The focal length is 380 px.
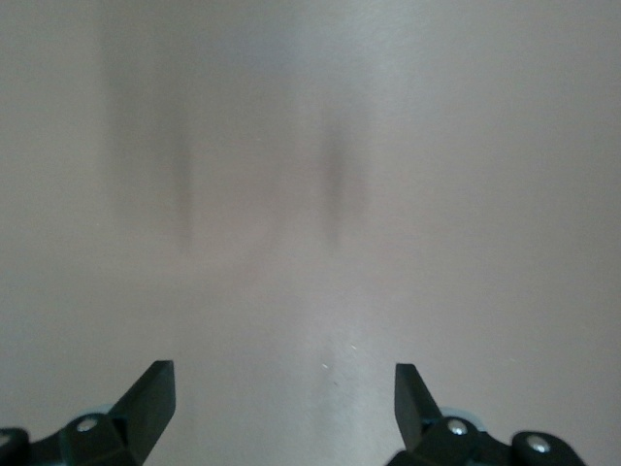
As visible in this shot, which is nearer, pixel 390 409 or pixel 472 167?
pixel 472 167

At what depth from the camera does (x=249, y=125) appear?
231 millimetres

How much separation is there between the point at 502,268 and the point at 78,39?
0.984 ft

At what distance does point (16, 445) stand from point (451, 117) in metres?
0.248

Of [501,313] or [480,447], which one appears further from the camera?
[501,313]

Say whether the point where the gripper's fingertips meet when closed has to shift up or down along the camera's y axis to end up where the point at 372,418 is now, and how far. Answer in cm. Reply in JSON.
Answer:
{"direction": "down", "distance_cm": 6.8}

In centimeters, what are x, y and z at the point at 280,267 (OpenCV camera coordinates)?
(-2.1, 2.1, 24.3)

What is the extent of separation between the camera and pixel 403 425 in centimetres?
13.4

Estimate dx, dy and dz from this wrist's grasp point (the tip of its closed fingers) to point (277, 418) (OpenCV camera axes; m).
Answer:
(-0.013, 0.067, 0.093)

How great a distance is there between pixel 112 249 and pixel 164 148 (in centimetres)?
7.3

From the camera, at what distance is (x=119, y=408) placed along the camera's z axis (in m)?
0.116

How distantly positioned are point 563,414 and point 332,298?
0.184 metres

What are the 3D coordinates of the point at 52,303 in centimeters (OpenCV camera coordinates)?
(-16.9, 4.5, 24.2)

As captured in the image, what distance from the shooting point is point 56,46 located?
0.222 meters

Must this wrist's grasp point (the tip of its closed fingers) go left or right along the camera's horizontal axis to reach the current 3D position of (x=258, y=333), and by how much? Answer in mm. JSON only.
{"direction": "left", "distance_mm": 25}

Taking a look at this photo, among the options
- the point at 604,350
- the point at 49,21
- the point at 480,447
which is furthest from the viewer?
the point at 604,350

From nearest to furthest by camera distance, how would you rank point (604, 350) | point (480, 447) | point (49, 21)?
point (480, 447) < point (49, 21) < point (604, 350)

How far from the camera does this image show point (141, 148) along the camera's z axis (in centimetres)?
23.1

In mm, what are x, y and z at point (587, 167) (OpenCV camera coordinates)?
(177, -43, 239)

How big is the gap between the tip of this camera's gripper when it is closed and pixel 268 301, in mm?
85

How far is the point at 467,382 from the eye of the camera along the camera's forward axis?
25.7cm

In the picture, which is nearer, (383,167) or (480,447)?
(480,447)

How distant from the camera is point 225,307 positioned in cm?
24.5

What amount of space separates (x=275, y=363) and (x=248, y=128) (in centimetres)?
15.4

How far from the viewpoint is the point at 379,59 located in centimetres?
22.7

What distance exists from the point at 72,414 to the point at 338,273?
0.204 meters

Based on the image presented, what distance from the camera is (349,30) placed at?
0.737 ft
